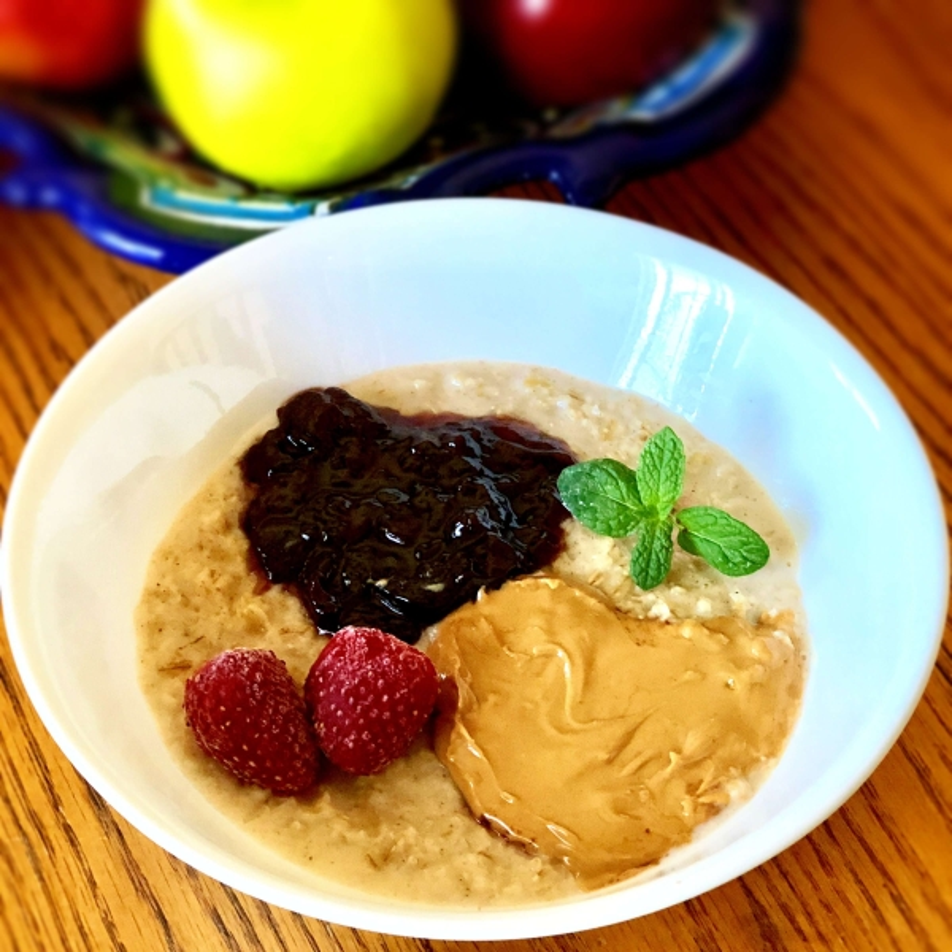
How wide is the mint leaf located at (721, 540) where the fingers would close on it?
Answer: Best guess: 9 mm.
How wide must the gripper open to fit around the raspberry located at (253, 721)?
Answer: My estimate is 18 mm.
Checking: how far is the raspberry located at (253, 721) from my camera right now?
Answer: Around 259 mm.
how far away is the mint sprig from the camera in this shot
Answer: Somewhere near 291 mm.
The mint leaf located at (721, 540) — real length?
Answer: I'd put the mint leaf located at (721, 540) at 18 mm.
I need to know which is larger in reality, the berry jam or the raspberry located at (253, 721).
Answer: The berry jam is physically larger.
